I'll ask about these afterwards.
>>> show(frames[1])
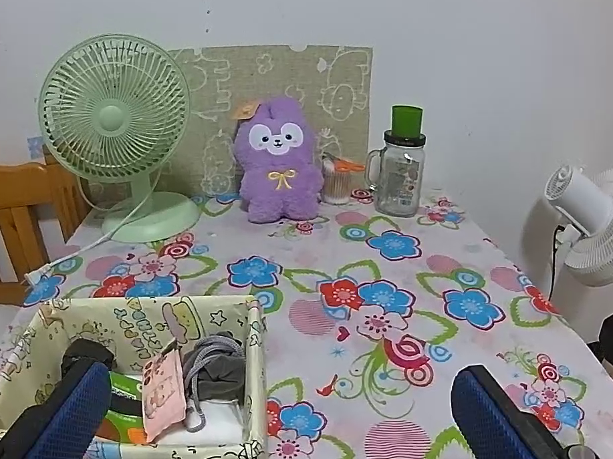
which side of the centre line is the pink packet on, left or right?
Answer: left
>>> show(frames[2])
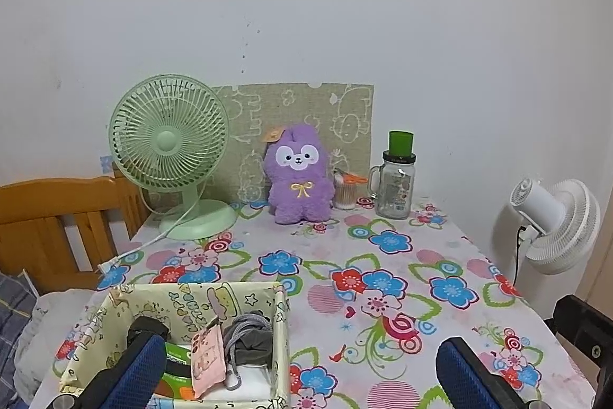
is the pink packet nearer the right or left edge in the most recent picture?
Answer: left
